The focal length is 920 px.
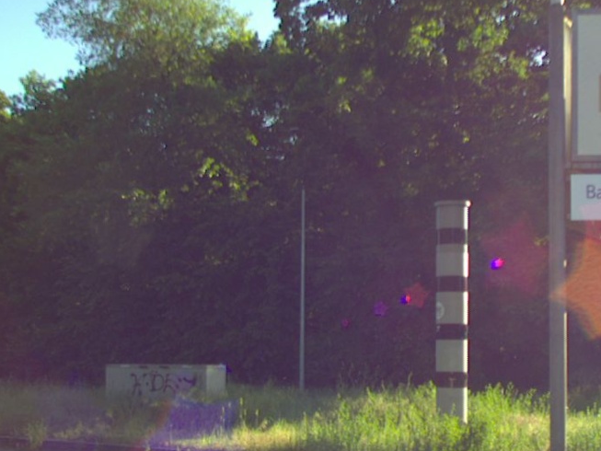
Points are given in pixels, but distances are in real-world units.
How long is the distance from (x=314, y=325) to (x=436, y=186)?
900 centimetres

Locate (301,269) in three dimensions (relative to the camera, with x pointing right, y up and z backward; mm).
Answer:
(37, -1645, -35305)

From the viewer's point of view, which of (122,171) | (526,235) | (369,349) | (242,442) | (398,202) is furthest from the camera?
(122,171)

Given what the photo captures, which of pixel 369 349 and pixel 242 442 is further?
pixel 369 349

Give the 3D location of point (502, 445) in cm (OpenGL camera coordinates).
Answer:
(203, -214, -906)

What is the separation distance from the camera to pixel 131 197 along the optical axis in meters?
32.9

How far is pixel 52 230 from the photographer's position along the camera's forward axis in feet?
111

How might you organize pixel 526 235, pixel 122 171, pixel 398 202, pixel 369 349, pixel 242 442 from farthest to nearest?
pixel 122 171 > pixel 398 202 > pixel 369 349 > pixel 526 235 > pixel 242 442

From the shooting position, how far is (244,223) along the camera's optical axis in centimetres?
3343

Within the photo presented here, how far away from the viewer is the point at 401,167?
29.3 metres

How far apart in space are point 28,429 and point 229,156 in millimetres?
23111

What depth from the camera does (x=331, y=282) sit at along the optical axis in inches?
1234

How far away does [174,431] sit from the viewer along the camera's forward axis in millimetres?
13222

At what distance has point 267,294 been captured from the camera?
109 feet

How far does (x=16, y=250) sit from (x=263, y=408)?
93.4ft

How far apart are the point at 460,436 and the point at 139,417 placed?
6317mm

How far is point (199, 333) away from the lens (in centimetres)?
3257

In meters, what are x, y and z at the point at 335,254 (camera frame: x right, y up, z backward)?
(1.34, -1.14, -36.06)

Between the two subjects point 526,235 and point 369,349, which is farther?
point 369,349

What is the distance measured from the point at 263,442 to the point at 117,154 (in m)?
26.5

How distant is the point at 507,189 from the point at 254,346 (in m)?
10.3

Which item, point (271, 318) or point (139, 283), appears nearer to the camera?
point (271, 318)

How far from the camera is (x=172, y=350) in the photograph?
108ft
